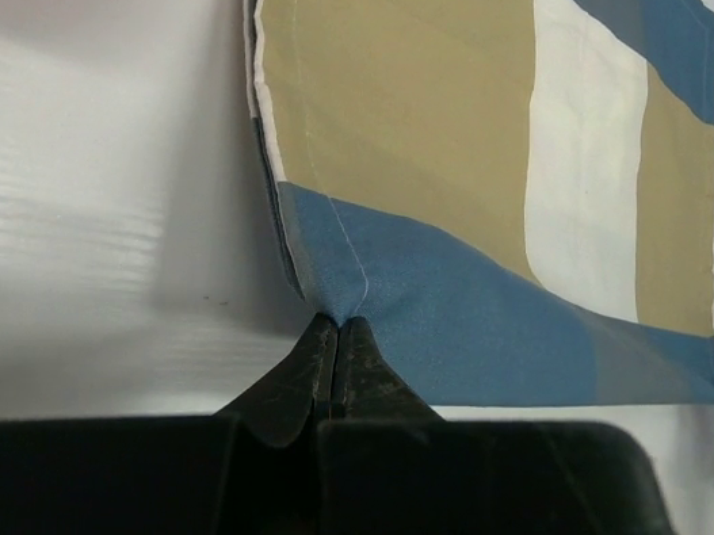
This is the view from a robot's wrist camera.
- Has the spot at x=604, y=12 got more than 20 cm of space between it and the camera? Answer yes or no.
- yes
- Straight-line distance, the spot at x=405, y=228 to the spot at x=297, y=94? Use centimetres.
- Roughly 7.2 cm.
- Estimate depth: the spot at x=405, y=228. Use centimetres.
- The depth is 23.2 cm.
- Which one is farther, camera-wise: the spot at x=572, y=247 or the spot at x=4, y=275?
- The spot at x=572, y=247.
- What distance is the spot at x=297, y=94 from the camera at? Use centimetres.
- Estimated at 20.4 cm.
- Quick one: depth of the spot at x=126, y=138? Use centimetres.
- It's roughly 17.0 cm from the lens.
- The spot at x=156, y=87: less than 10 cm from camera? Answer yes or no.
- no
